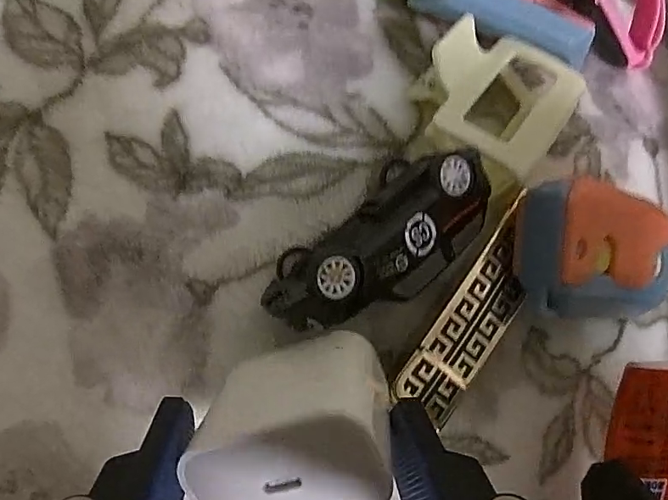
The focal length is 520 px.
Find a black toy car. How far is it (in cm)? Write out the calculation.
Position in the image: (423, 213)
Endpoints: (355, 213), (422, 290)
Size in the image = sqrt((422 - 355)^2 + (290 - 213)^2) = 102 px
True size ≈ 2.8 cm
Distance = focal length * true size / size in the image = 520 * 2.8 / 102 = 14.3 cm
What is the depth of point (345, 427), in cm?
9.5
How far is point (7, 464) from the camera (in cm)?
14.1
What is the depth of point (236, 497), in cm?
10.2
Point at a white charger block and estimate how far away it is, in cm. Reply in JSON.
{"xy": [286, 455], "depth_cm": 9.8}
